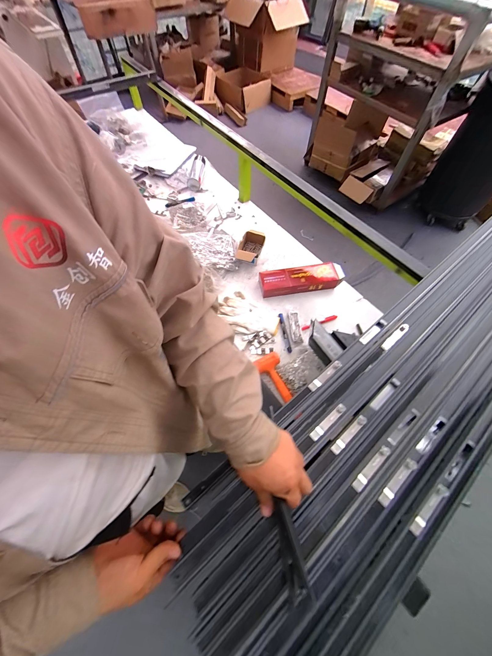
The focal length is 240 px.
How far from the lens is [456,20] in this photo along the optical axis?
121.9cm

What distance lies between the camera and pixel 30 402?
0.557ft

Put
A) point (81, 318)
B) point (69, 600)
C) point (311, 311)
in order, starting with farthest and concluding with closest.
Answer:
point (311, 311)
point (69, 600)
point (81, 318)

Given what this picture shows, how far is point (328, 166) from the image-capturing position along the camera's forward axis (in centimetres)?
203.2

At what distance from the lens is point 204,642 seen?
304 mm

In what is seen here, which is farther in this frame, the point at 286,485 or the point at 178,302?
the point at 286,485

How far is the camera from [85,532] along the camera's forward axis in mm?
274

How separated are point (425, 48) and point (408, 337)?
1.941 metres

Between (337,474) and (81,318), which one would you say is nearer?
(81,318)

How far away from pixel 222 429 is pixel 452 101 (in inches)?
94.13

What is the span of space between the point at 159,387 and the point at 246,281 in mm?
690

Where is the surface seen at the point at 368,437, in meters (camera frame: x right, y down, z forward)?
(0.212, 0.191, 0.420)

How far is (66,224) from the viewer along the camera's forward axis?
16.3 centimetres

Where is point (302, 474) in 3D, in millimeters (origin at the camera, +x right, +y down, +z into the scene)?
(79, 207, 342)

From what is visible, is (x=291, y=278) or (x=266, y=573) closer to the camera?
(x=266, y=573)

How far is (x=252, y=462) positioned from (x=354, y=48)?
2.414 m

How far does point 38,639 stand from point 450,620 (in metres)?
1.384

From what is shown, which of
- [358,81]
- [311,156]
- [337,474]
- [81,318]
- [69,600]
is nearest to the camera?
[81,318]

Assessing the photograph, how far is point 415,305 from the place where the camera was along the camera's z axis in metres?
0.555

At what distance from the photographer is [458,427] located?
41.9 centimetres

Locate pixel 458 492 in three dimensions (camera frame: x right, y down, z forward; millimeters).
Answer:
(333, 258, 380)

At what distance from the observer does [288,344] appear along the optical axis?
31.99 inches

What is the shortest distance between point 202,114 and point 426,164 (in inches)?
70.22
